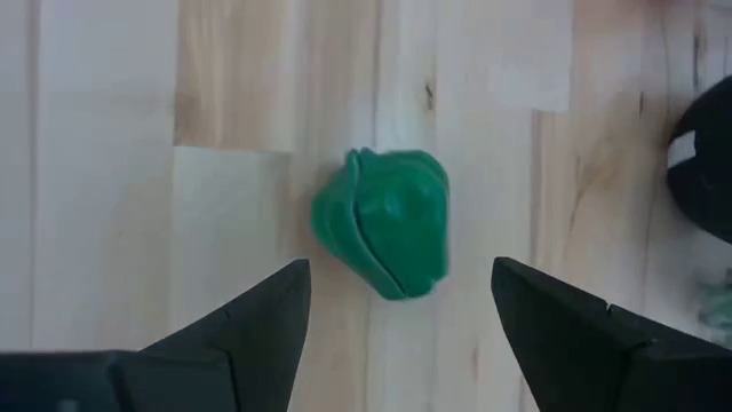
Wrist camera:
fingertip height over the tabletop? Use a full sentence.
To bring its tips level with the tabletop, the hand must descend 2.0 inches.
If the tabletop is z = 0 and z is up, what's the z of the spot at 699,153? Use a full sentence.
The spot at 699,153 is 1.0 inches above the tabletop.
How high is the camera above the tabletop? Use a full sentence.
The camera is 6.0 inches above the tabletop.
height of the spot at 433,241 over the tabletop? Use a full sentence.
Relative to the tabletop, the height of the spot at 433,241 is 1.5 inches.
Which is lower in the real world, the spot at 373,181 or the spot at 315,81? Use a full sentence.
The one that's lower is the spot at 315,81.
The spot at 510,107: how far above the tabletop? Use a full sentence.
Relative to the tabletop, the height of the spot at 510,107 is 0.0 inches.
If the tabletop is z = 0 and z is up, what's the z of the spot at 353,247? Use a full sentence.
Relative to the tabletop, the height of the spot at 353,247 is 1.4 inches.
